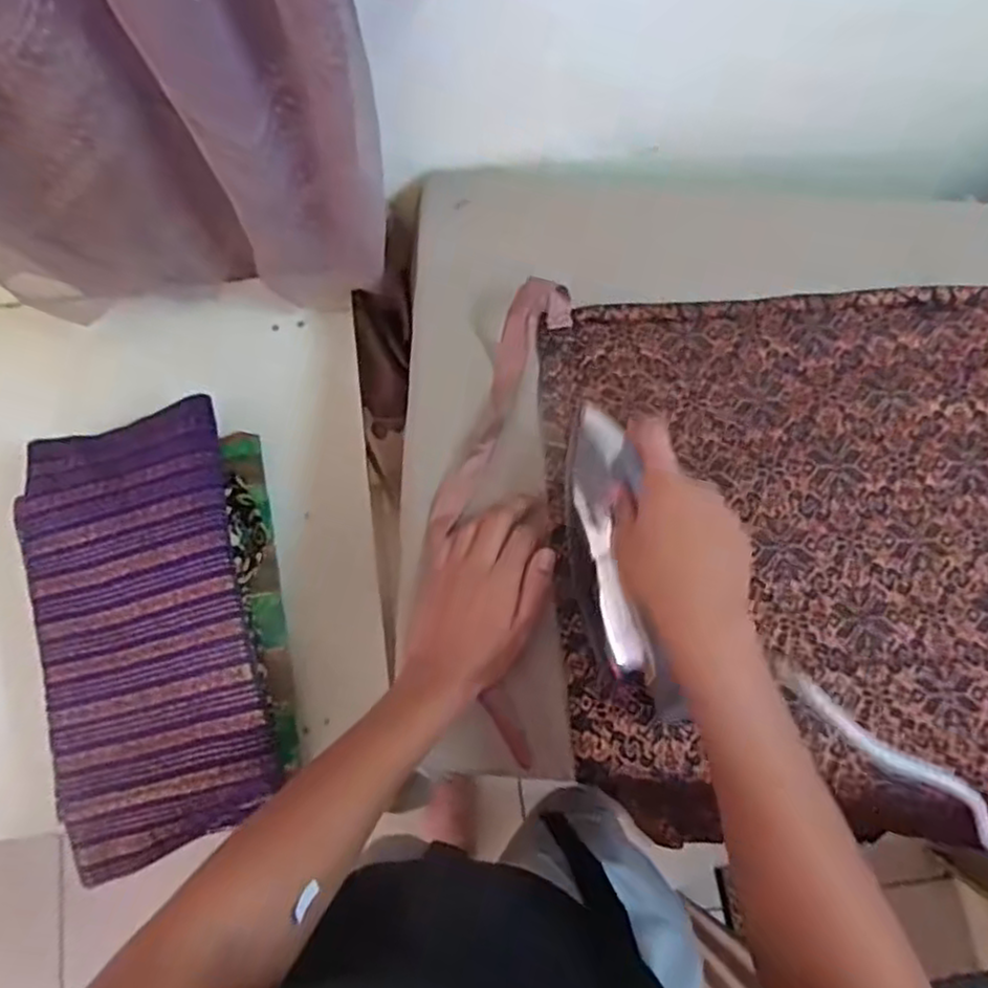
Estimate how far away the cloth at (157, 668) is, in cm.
59.8
